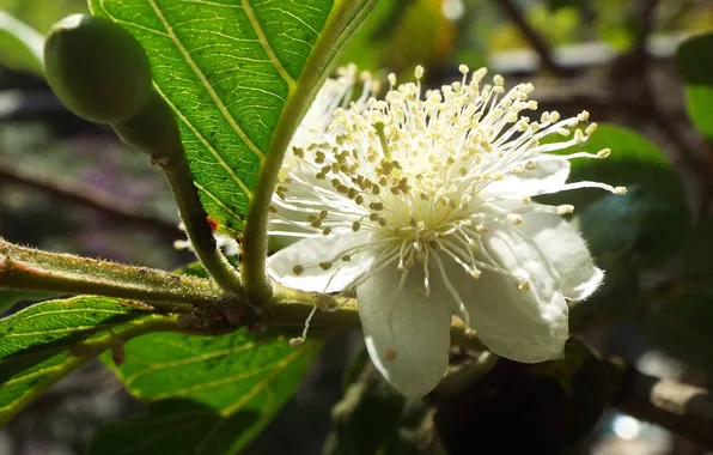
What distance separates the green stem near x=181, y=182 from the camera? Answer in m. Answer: Around 0.098 m
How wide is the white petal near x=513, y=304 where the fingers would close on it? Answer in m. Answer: Around 0.009 m
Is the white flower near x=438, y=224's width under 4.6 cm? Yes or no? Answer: Yes
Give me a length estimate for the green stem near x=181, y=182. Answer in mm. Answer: Around 17 mm
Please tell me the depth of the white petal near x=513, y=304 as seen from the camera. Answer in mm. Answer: Around 111 mm
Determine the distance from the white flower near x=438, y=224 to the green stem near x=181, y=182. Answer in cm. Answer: Around 3.2 cm
